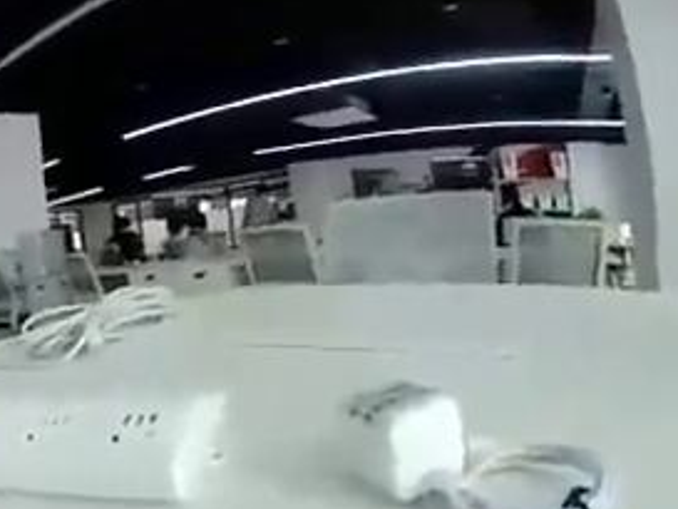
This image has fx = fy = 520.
What is the depth value of the surface at (125, 378)? Roughly is fine. Say it as you would aloud.
Answer: Forty centimetres
Can you tell me which is farther away, the surface at (150, 125) or the surface at (11, 58)?
Answer: The surface at (150, 125)
How far away does the surface at (279, 48) sit from the point where this was shot? Roughly is fine. Say it as you would aloud.
Answer: Four hundred twenty-nine centimetres
i need the depth for the surface at (393, 252)
Roughly is fine. Say it as you would aloud.
Answer: One hundred thirty-three centimetres
What depth does the camera see the surface at (257, 274) at? Roughly is fine. Say it as you would aloud.
Answer: Two hundred seventy-eight centimetres
i need the depth for the surface at (423, 70)
Roughly is fine. Say it as you would aloud.
Answer: Four hundred fifty-eight centimetres
